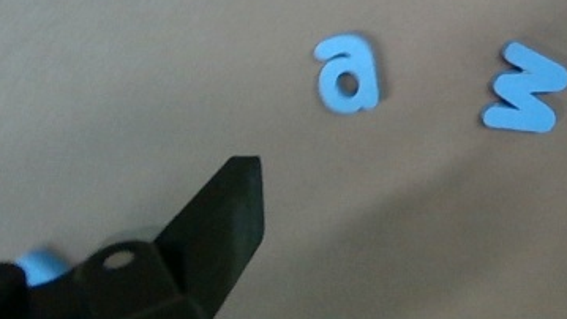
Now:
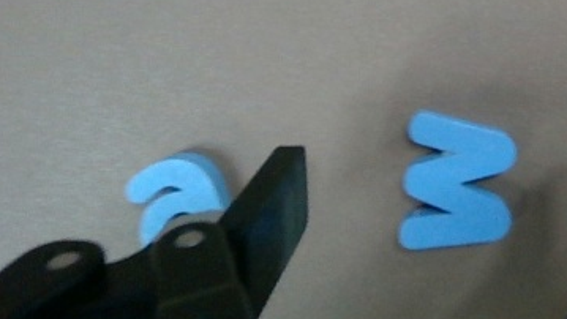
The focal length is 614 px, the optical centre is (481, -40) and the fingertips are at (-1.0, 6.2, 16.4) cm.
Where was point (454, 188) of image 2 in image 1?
[525, 94]
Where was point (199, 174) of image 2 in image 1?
[364, 48]
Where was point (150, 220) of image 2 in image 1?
[327, 72]
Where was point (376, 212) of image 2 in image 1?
[469, 98]
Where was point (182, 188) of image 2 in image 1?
[351, 55]
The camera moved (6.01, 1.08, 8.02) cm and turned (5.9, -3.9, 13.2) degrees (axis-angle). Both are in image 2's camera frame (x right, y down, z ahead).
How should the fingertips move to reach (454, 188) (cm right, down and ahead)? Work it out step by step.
Same point in image 1: (525, 94)
Lens distortion: small
Without the rotation = (525, 94) rotated by (-5.9, 3.9, -13.2) degrees = (607, 144)
Shift in x = 607 − 454 = 153 px
Pixels from centre = 607 − 481 = 126 px
Depth = (focal length × move right − pixels from centre × move ahead) / shift = (614 × 6.01 − 126 × 8.02) / 153 = (3690.14 − 1010.52) / 153 = 2679.62 / 153 = 17.5 cm
Right of the camera = (x − centre x) × depth / focal length = (454 − 481) × 17.5 / 614 = -0.8 cm
Down from the camera = (y − centre y) × depth / focal length = (188 − (-40)) × 17.5 / 614 = 6.5 cm
Offset = (right, down, depth) − fingertips = (-0.8, 6.5, 17.5) − (-1.0, 6.2, 16.4) = (0.2, 0.3, 1.1) cm
Would closing now pinch that exact spot? maybe
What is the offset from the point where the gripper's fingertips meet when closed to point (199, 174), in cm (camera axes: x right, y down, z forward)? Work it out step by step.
Same point in image 1: (364, 48)
Lens distortion: small
Without the rotation = (364, 48) rotated by (-5.9, 3.9, -13.2) degrees = (435, 132)
Shift in x = 435 − 199 = 236 px
Pixels from centre = 435 − 481 = -46 px
Depth = (focal length × move right − pixels from centre × move ahead) / shift = (614 × 6.01 − (-46) × 8.02) / 236 = (3690.14 − (-368.92)) / 236 = 4059.06 / 236 = 17.2 cm
Right of the camera = (x − centre x) × depth / focal length = (199 − 481) × 17.2 / 614 = -7.9 cm
Down from the camera = (y − centre y) × depth / focal length = (174 − (-40)) × 17.2 / 614 = 6.0 cm
Offset = (right, down, depth) − fingertips = (-7.9, 6.0, 17.2) − (-1.0, 6.2, 16.4) = (-6.9, -0.2, 0.8) cm
Would closing now pinch that exact spot? no
